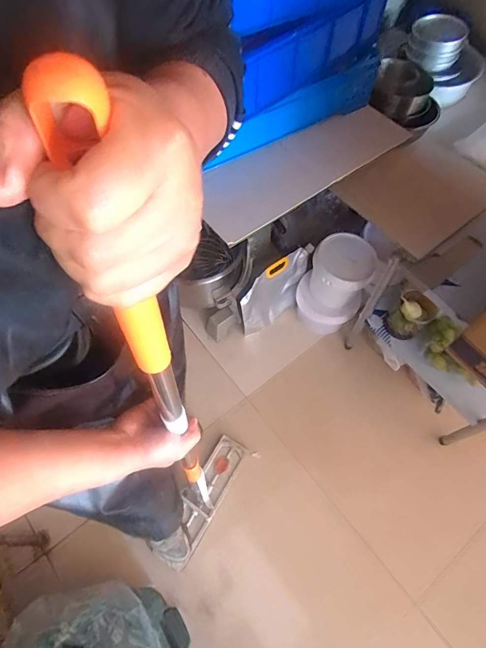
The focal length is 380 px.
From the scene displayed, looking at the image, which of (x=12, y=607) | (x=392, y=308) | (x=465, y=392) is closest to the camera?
(x=12, y=607)

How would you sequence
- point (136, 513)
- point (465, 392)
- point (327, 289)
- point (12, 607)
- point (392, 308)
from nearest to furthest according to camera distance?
point (136, 513)
point (12, 607)
point (465, 392)
point (392, 308)
point (327, 289)

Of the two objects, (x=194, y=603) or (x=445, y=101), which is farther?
(x=445, y=101)

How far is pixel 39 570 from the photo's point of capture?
1140 millimetres

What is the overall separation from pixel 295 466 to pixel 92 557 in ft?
2.339

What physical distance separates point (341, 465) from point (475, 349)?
0.725m

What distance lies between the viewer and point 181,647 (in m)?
1.046

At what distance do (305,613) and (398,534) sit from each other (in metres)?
0.559

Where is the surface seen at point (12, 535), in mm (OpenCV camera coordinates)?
(-697, 639, 1158)

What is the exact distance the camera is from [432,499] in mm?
1237

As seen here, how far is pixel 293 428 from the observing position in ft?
4.579

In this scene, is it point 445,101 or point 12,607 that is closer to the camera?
point 12,607

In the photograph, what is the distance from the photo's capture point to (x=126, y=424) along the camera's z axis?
47.8 centimetres

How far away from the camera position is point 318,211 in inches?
58.80

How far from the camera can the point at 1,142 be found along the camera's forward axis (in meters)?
0.139

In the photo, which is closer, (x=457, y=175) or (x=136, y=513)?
(x=136, y=513)

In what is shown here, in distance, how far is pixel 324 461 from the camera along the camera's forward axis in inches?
53.08

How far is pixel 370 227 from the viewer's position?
1.282 metres

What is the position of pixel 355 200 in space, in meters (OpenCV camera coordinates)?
(0.312, -0.342, 1.059)

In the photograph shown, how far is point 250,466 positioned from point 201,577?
1.259ft

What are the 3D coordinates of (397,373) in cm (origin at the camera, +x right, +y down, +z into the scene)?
(57.7, 18.5, 143.4)

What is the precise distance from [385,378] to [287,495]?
1.844 ft

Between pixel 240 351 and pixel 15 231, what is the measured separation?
1.298 meters
